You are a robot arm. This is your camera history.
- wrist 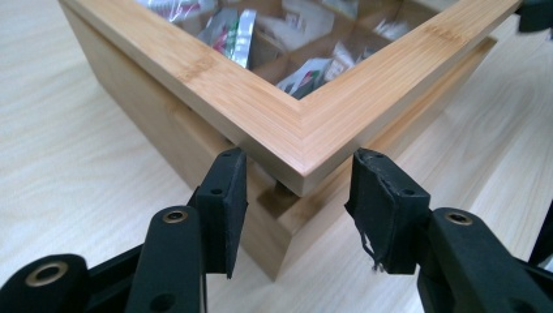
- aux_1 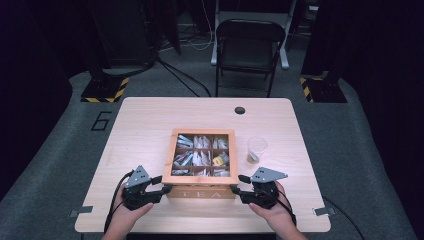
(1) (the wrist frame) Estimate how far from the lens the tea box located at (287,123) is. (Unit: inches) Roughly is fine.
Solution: 4in
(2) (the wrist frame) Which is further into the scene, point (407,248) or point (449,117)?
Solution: point (449,117)
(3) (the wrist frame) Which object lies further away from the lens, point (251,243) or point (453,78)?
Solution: point (453,78)
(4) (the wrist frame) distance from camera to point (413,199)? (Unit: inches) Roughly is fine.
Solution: 3in
